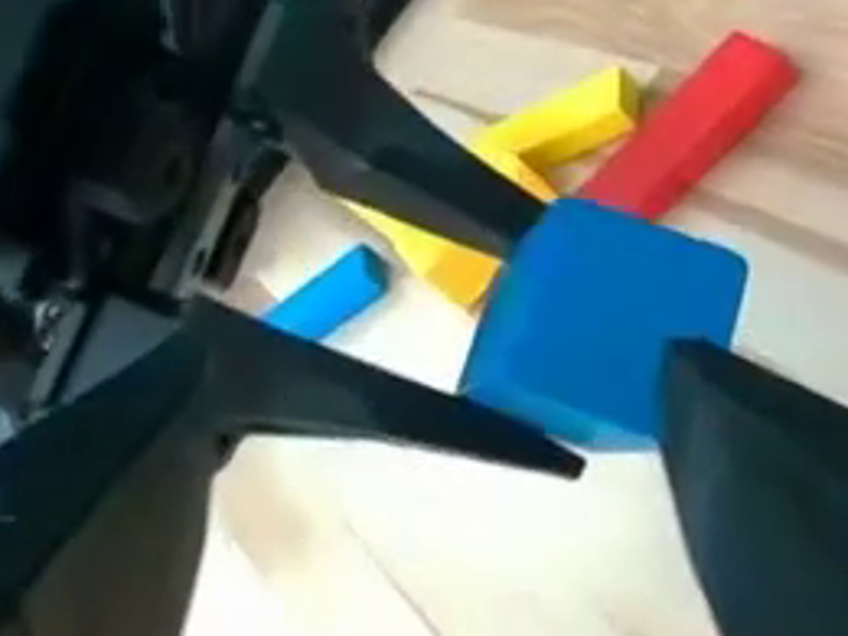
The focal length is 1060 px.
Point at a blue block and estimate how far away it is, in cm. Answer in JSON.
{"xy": [614, 285], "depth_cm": 15.4}
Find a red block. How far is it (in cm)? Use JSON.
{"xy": [686, 135], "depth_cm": 37.6}
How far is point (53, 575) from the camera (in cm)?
6.1
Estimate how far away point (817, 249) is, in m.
0.32
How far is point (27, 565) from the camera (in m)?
0.06
